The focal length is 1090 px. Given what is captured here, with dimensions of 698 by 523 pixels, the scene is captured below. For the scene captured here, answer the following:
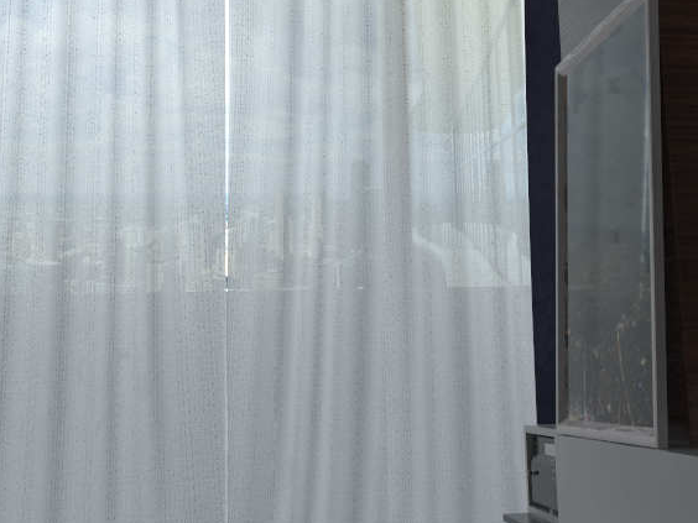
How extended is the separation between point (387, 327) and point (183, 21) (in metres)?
1.09

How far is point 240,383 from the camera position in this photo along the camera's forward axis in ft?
10.4

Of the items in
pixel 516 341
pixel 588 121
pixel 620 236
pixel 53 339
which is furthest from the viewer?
pixel 516 341

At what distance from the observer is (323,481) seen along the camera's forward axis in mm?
3170

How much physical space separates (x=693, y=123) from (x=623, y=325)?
339 mm

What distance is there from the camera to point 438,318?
3.25 m

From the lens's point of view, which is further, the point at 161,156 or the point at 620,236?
the point at 161,156

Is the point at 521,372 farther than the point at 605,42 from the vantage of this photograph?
Yes

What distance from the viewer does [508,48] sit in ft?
11.0

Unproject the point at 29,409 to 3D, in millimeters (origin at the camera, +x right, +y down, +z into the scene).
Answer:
(-874, 402, 3126)

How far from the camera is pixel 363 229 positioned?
3.20 m

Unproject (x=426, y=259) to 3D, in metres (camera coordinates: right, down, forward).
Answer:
(0.23, -0.01, 3.29)

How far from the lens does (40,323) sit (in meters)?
3.15

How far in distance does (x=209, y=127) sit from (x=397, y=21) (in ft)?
2.17

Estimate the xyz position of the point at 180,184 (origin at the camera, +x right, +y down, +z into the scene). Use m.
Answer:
(-0.49, -0.23, 3.21)

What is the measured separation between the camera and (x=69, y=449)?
3079 millimetres

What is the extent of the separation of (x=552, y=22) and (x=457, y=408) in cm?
123

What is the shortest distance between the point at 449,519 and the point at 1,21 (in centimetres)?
193

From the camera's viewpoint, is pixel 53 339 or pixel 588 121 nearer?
pixel 588 121

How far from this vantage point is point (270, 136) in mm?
3279

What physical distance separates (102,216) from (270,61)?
0.68 metres

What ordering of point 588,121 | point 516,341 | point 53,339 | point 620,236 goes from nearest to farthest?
point 620,236
point 588,121
point 53,339
point 516,341

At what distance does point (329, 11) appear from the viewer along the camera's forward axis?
10.8 feet
